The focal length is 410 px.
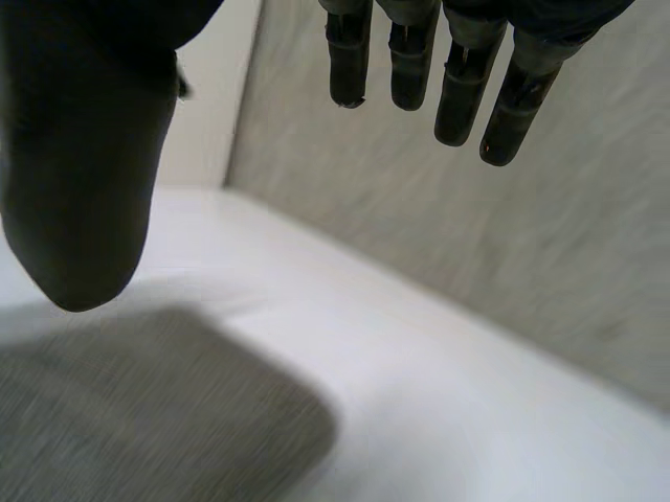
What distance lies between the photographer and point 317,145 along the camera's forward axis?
31.34 inches

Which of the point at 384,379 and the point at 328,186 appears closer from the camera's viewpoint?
the point at 384,379

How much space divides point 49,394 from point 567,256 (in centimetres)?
59.7

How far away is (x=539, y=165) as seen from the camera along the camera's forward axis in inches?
22.45

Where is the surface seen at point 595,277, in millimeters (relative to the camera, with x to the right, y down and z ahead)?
(350, 40, 542)

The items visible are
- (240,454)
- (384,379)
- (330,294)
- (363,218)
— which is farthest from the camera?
(363,218)

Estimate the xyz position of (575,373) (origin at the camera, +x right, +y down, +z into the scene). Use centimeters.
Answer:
(33.2, 17.2, 55.7)

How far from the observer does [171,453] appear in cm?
28.3

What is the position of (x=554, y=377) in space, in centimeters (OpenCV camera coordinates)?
(29.0, 16.9, 53.2)

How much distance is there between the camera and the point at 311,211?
2.691ft

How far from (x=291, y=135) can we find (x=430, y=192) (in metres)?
0.322

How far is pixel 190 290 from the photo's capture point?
1.552ft

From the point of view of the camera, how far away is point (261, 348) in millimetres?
414

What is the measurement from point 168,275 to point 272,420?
23.8 centimetres

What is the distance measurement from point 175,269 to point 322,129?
16.27 inches

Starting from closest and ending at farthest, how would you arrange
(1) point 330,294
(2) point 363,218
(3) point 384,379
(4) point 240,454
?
1. (4) point 240,454
2. (3) point 384,379
3. (1) point 330,294
4. (2) point 363,218

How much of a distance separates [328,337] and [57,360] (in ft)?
0.849

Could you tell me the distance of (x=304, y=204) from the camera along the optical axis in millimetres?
830

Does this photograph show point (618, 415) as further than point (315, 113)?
No

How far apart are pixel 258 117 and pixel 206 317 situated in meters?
0.574

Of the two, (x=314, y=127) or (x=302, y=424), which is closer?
(x=302, y=424)

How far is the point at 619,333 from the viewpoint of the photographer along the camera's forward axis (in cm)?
53.2

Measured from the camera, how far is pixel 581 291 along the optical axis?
554mm
